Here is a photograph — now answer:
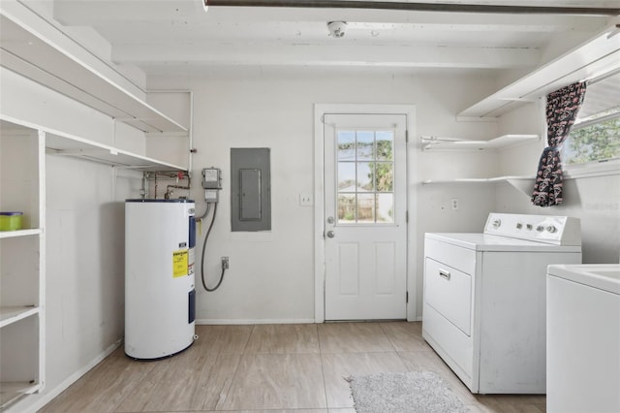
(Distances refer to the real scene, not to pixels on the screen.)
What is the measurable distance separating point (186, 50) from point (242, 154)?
3.14 ft

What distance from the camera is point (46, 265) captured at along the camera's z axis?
1.72 meters

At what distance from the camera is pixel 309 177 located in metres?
2.85

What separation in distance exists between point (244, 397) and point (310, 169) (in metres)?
1.92

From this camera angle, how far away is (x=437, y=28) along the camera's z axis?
2.14 meters

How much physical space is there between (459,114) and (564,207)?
1248 millimetres

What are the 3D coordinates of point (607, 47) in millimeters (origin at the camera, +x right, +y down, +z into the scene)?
(1691, -899, 1640)

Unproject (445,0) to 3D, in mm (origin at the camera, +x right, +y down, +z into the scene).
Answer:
(862, -1314, 1844)

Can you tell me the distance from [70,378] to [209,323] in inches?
42.4

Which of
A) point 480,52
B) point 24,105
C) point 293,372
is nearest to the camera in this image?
point 24,105

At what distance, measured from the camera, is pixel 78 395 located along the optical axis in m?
1.80

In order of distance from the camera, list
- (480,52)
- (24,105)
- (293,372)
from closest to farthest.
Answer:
(24,105) < (293,372) < (480,52)

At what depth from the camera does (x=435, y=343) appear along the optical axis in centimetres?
228

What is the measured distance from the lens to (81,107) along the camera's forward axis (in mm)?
2000

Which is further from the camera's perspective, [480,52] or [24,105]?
[480,52]

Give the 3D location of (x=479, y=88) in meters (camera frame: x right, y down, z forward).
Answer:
(1.70, -1.19, 2.91)

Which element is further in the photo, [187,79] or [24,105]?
[187,79]

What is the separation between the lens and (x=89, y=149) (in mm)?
1691

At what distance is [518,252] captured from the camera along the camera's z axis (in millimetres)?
1764

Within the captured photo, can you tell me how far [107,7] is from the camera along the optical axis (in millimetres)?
1771

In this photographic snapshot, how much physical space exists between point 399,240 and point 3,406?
9.09ft

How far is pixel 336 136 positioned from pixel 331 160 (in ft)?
0.80

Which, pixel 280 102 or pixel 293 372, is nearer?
pixel 293 372
